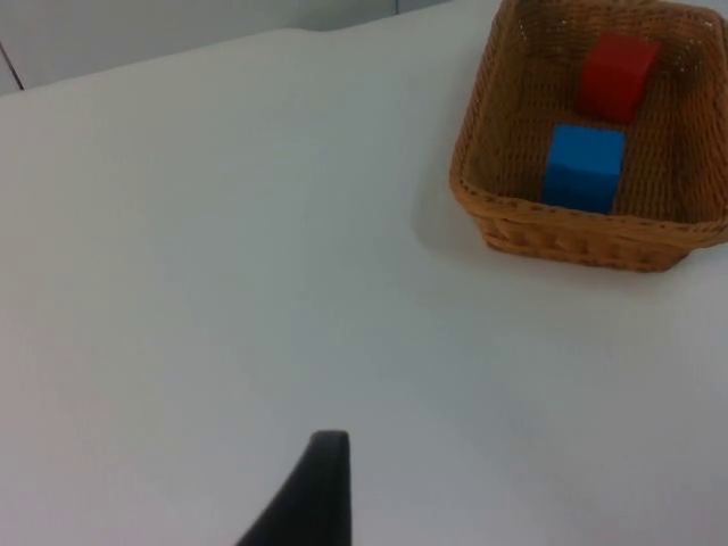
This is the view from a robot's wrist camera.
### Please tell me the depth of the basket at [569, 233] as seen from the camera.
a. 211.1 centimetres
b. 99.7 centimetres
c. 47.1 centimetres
c. 47.1 centimetres

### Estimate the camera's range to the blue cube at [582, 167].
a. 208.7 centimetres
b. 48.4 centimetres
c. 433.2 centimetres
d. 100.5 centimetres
b. 48.4 centimetres

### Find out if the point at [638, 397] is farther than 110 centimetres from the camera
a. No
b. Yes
a. No

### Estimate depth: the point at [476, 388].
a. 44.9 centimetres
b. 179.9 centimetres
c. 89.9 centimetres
a. 44.9 centimetres

